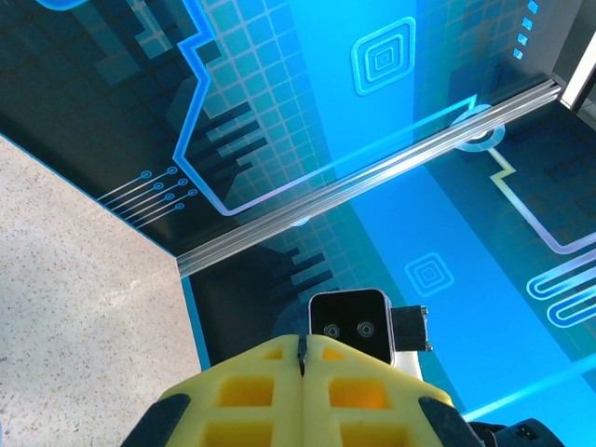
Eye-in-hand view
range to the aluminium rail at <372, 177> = 32.5 in.
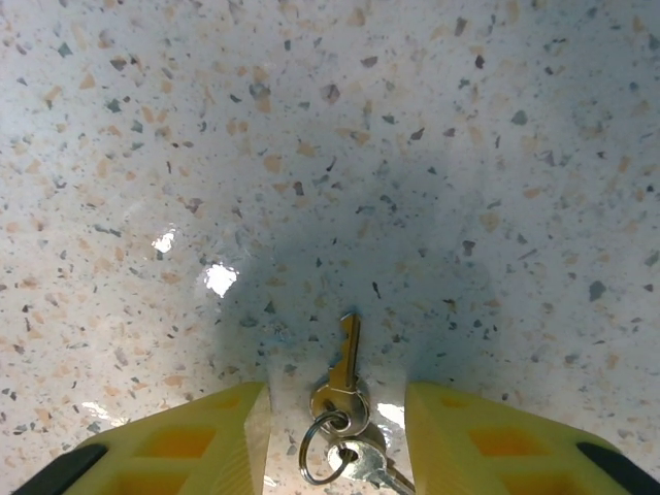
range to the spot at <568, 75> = 2.9 in.
